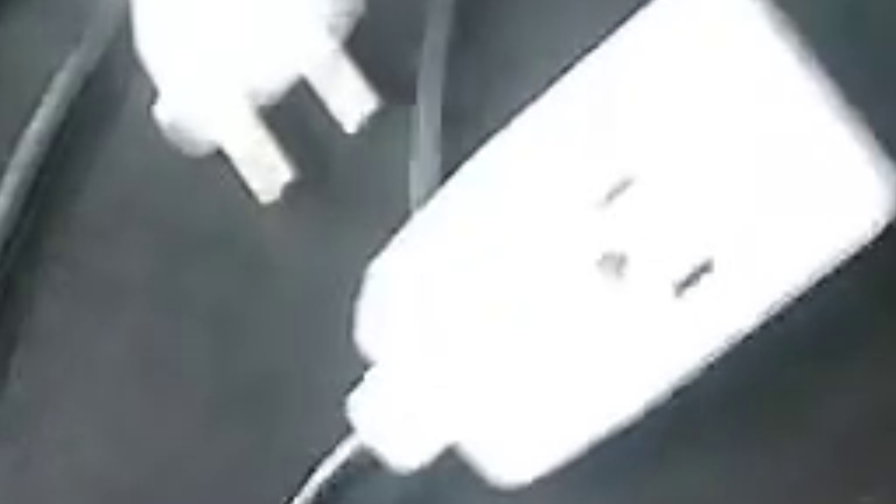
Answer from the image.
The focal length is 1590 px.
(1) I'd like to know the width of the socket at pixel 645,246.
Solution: 3.3 centimeters
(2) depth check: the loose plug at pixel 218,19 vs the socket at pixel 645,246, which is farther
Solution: the loose plug
